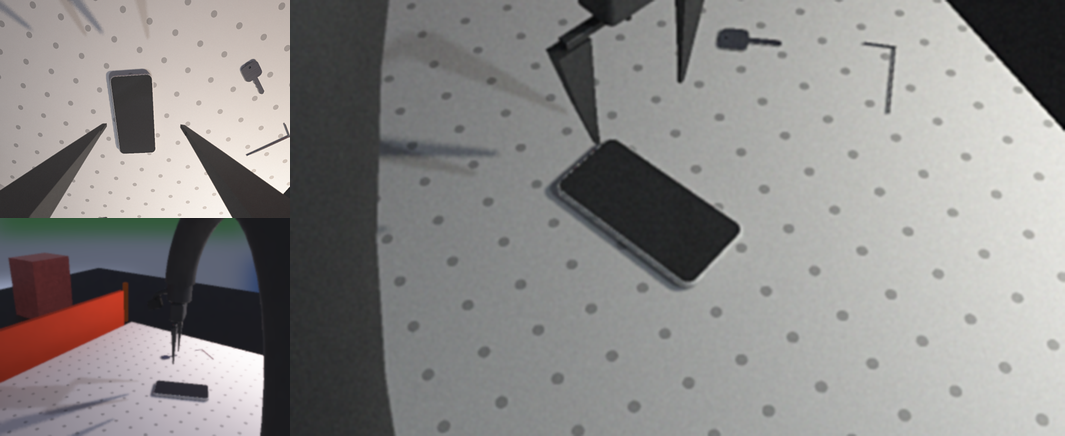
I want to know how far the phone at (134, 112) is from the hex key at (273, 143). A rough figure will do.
0.28 m
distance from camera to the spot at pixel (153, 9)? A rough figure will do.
0.20 m
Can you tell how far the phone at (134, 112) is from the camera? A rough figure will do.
0.24 m
